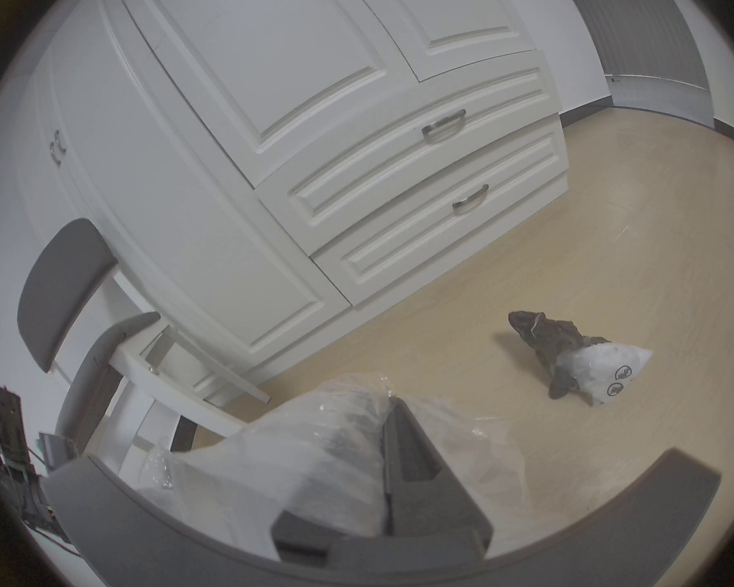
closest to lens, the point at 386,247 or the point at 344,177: the point at 344,177
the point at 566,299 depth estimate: 31.5 centimeters
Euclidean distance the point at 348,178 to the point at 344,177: 0.8 centimeters
